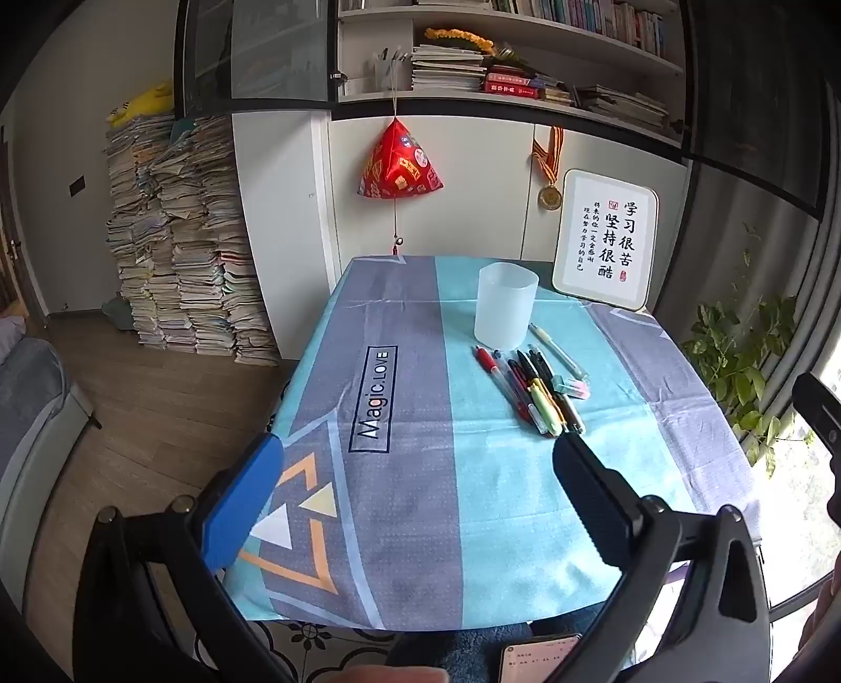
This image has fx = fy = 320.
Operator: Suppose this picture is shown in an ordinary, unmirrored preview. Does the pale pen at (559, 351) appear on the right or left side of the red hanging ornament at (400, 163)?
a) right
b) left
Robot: a
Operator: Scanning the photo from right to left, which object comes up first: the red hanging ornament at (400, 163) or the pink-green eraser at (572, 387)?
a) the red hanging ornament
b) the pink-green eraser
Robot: b
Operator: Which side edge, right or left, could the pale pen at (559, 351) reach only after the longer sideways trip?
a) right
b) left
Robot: b
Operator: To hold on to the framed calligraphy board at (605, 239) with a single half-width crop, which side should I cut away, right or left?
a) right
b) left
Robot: b
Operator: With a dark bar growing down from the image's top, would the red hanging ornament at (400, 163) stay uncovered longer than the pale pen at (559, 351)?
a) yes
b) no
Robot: b
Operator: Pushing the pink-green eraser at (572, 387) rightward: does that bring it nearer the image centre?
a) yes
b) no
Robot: b
